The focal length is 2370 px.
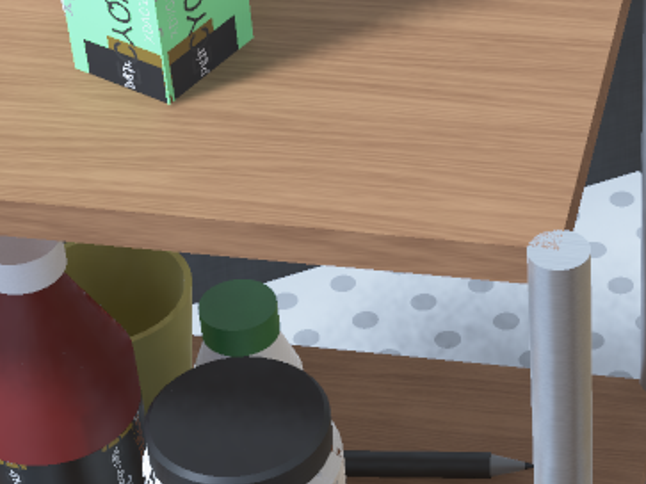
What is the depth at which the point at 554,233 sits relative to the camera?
0.664 m

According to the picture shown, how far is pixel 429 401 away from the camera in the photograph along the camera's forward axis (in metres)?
1.015

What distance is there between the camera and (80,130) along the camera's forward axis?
2.362 ft

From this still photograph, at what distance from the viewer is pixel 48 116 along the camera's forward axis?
28.62 inches

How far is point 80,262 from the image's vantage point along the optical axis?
97.6 cm

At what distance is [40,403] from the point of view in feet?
2.704

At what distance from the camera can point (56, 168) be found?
2.317ft
